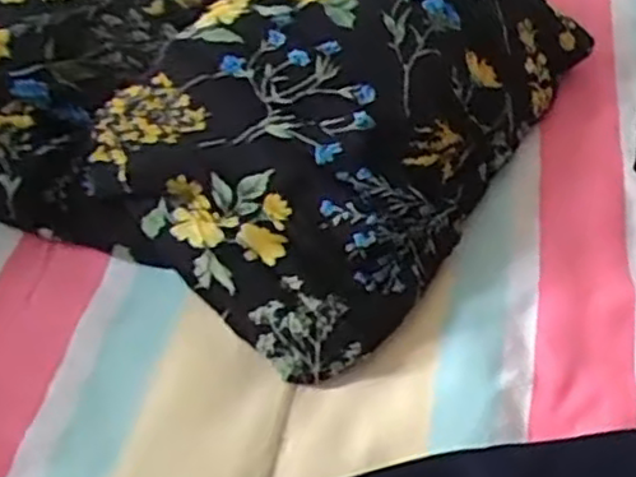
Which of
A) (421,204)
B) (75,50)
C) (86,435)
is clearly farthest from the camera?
(75,50)

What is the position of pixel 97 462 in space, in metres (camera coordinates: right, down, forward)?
(-0.101, 0.102, 0.392)

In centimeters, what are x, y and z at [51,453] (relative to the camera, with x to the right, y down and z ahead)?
(-12.2, 9.8, 39.2)

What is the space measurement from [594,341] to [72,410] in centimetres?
26.3

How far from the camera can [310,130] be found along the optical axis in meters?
0.445

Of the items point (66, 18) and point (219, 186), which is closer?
point (219, 186)

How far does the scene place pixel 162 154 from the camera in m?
0.456

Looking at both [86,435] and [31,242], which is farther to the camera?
[31,242]

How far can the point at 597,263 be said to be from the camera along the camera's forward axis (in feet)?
1.521

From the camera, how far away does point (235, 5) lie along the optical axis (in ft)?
1.620

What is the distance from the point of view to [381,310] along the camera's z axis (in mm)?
431

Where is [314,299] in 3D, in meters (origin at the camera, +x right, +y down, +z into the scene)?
(-0.002, 0.030, 0.422)

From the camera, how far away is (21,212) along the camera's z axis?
18.65 inches

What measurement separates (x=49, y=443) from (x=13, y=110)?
0.682 feet

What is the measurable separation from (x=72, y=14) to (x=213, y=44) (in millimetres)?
114

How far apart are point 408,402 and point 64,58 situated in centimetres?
29.0

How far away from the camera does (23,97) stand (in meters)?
0.498

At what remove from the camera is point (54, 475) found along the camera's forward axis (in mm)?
386

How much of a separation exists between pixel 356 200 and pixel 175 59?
0.433 ft

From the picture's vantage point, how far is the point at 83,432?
400 millimetres

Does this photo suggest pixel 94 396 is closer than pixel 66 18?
Yes

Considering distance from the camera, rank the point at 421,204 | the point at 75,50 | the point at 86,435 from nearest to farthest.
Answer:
the point at 86,435
the point at 421,204
the point at 75,50
